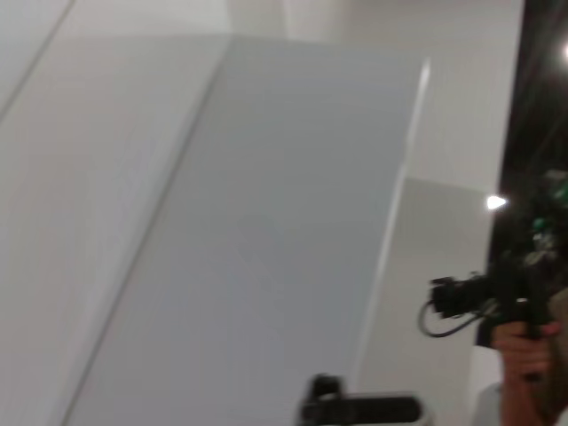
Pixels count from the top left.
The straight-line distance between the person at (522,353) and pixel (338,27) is 158 centimetres.
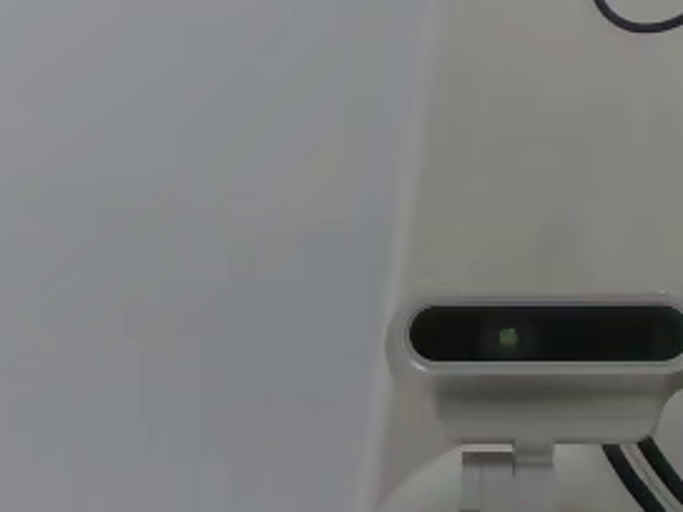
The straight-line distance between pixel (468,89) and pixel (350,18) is 73 centimetres.
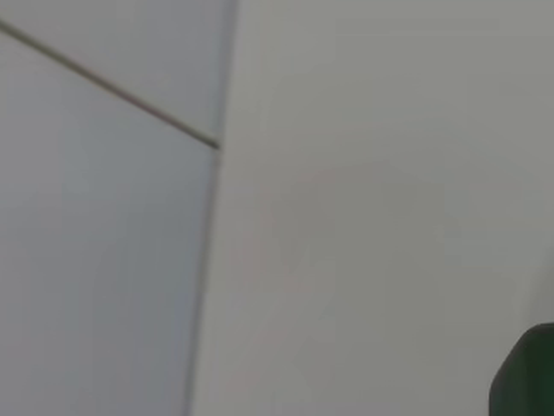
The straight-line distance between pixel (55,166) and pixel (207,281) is 9 centimetres.
